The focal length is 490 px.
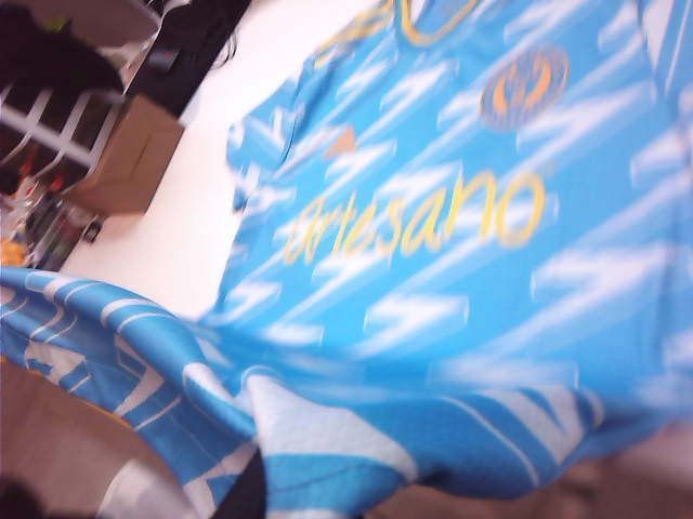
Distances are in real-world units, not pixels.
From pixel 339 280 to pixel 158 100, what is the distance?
701mm

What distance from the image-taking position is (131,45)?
124.2cm

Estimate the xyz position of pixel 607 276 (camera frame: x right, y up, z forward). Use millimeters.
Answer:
(155, -11, 301)

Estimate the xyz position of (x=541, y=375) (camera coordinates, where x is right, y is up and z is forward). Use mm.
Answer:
(113, -70, 295)

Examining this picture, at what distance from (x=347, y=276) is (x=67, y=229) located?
794mm

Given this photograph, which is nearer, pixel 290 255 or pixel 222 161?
pixel 290 255

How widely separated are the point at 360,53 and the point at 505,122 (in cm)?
25.5

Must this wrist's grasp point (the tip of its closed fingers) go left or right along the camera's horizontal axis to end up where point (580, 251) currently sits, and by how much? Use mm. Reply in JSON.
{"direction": "right", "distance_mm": 156}

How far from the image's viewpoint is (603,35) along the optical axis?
0.37 m

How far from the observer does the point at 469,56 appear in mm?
461

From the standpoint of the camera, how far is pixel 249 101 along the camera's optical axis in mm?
741

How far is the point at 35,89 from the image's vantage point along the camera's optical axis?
731 millimetres

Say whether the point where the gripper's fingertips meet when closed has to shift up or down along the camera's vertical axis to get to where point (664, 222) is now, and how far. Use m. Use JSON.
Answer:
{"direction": "up", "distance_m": 0.058}

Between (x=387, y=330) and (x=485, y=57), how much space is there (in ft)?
0.86

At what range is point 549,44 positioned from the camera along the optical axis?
404 millimetres

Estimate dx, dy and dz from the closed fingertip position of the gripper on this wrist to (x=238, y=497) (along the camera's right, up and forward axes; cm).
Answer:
(-0.9, -0.1, -1.7)

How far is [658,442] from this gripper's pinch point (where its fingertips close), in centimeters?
23.3

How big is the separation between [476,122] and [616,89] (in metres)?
0.11

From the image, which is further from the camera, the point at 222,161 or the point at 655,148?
the point at 222,161

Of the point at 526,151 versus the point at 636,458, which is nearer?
the point at 636,458

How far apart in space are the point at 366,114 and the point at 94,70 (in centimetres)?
52.2

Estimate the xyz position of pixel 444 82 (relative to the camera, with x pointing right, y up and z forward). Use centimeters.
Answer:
(8.7, 16.7, 46.9)

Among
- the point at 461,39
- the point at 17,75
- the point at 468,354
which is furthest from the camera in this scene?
the point at 17,75

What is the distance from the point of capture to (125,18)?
3.816 feet

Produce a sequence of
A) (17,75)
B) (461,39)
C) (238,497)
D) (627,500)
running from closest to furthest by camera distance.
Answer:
(238,497), (627,500), (461,39), (17,75)

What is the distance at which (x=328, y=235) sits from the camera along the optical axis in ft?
1.60

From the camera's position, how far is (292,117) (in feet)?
2.03
